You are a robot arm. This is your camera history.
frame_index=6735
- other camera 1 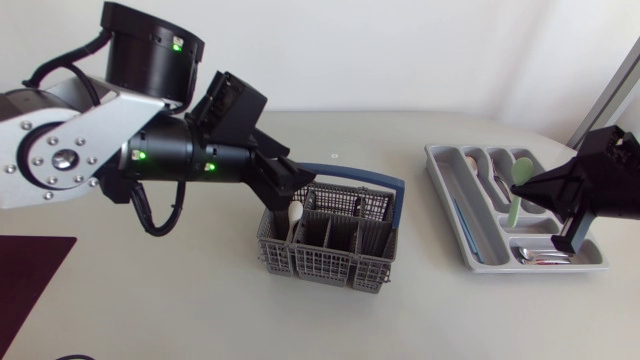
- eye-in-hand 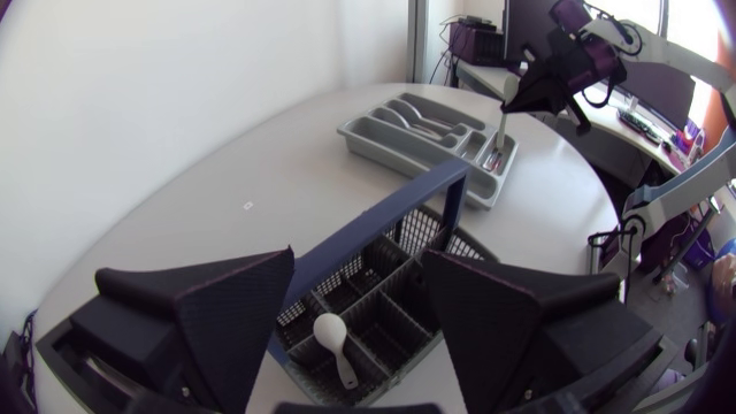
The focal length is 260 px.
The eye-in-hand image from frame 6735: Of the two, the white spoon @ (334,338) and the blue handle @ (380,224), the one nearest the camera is the blue handle.
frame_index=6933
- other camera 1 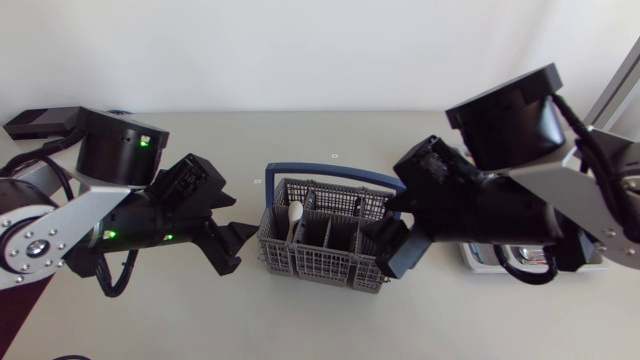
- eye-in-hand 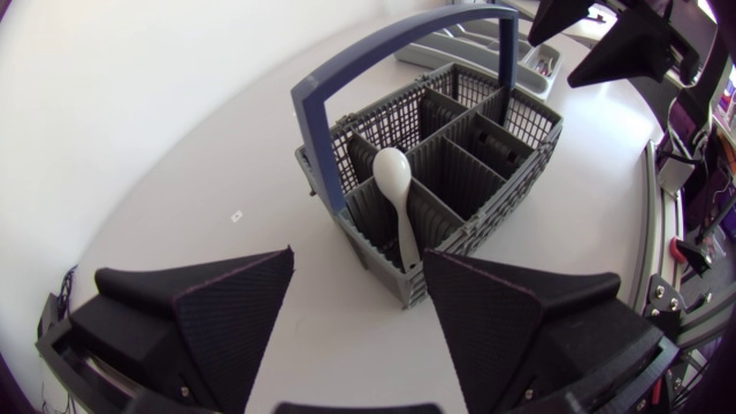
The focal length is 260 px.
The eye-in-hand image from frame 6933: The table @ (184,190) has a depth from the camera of 0.427m.
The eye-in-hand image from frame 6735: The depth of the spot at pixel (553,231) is 0.389m.
